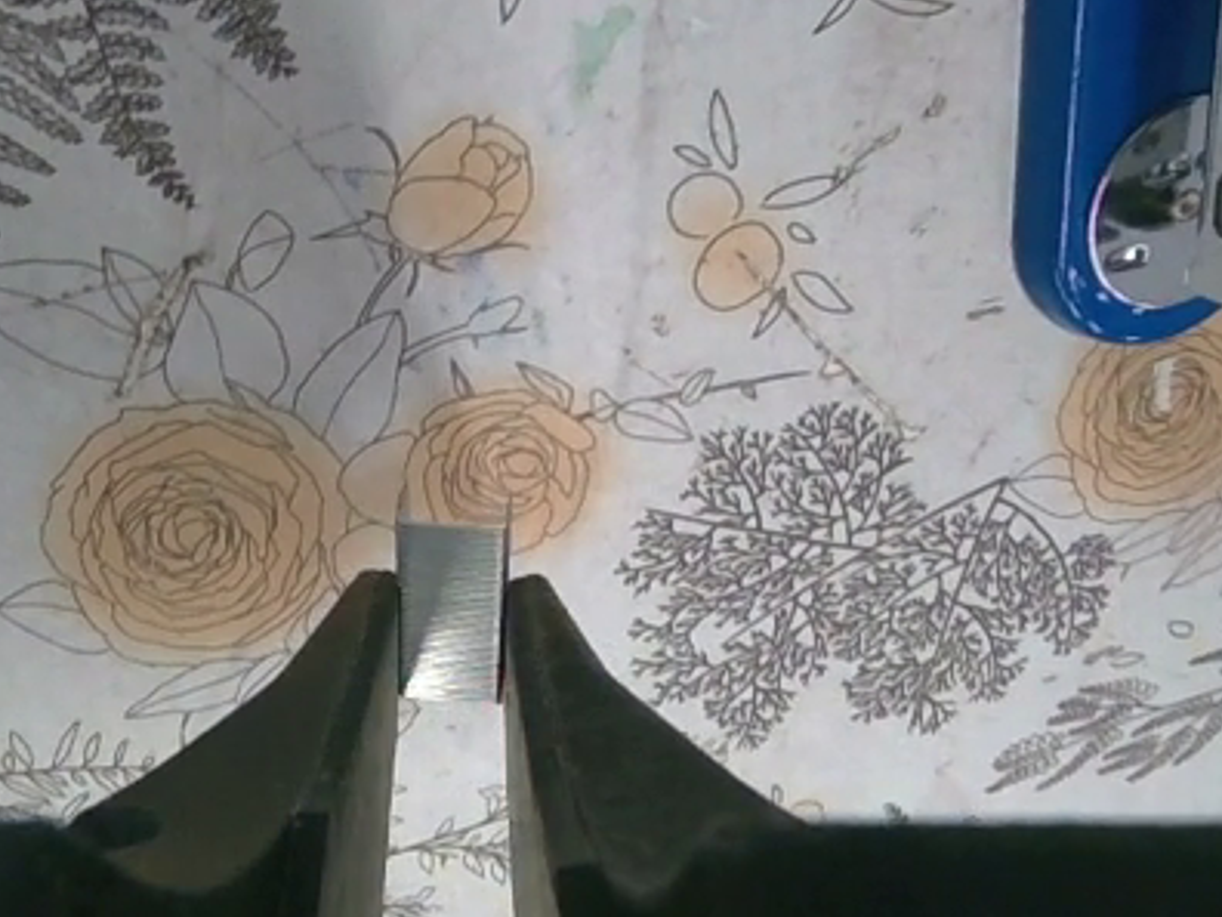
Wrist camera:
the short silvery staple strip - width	1.2cm
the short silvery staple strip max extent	2.2cm
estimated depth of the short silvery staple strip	14.0cm
